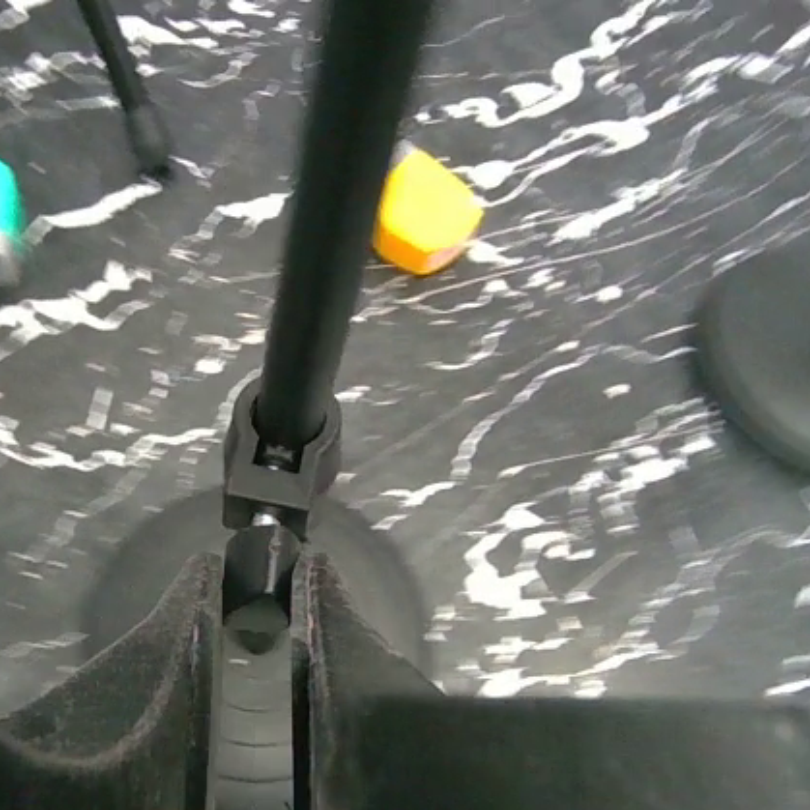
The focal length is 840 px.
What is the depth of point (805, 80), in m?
0.429
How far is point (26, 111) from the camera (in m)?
0.382
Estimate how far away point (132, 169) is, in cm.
37.0
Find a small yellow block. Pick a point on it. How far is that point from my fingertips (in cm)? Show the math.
Where the fingertips would meet: pixel (260, 572), depth ≈ 14.9 cm
Small yellow block: pixel (432, 211), depth ≈ 34.3 cm
Forward = object depth - fingertip depth = 34.3 - 14.9 = 19.4 cm
Right of the fingertips ≈ 6.0 cm
Down from the fingertips ≈ -12.4 cm
Distance = √(forward² + right² + down²) = √(19.4² + 6.0² + (-12.4)²) = 23.8 cm
